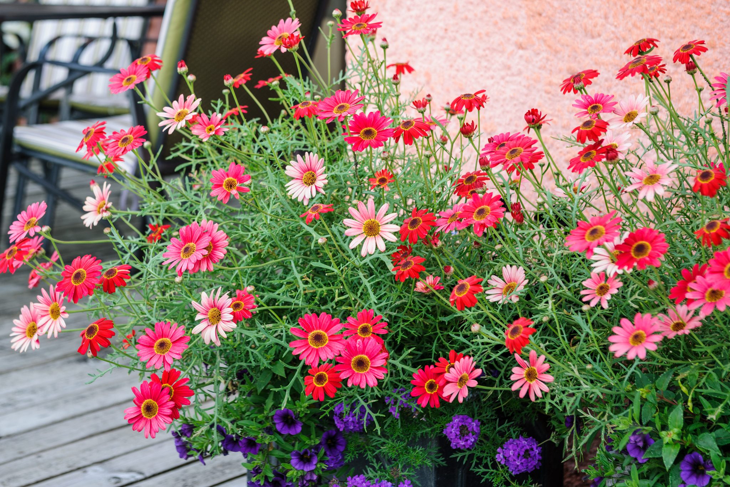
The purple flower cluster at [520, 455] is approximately 1.9 in in width.
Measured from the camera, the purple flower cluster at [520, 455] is 44.8 in away.
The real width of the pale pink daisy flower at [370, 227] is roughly 2.1 in.
